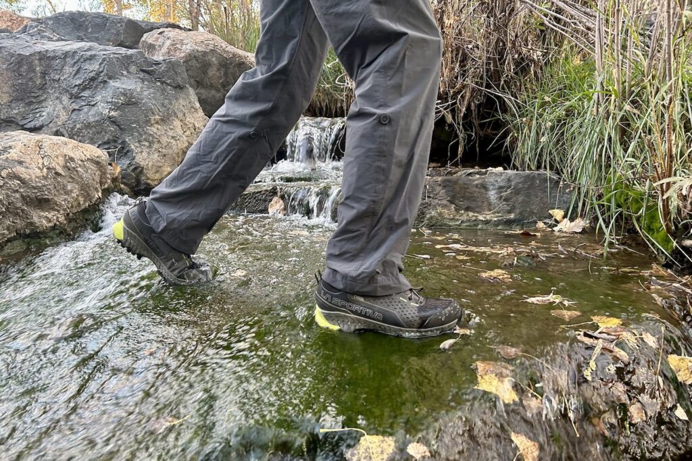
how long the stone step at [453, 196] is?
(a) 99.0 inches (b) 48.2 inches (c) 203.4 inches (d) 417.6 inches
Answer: (b)
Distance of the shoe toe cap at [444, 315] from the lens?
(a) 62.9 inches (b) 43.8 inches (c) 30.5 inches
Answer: (b)
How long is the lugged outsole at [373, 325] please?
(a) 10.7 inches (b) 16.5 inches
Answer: (a)
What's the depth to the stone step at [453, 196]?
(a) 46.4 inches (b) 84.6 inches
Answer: (b)
